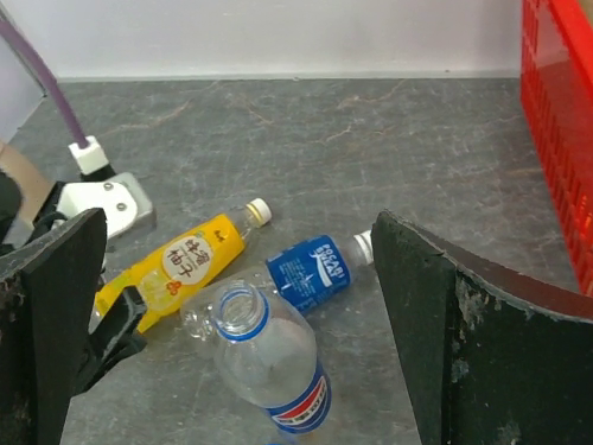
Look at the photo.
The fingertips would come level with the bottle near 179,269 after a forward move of 14.5 centimeters.
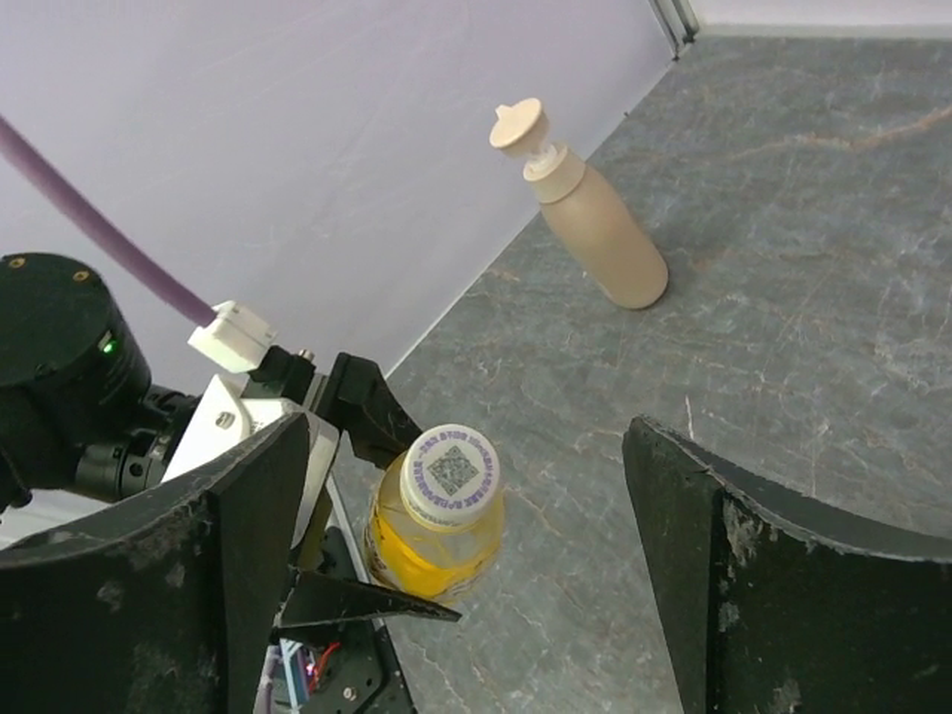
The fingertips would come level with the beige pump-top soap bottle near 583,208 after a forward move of 30.4 centimeters.
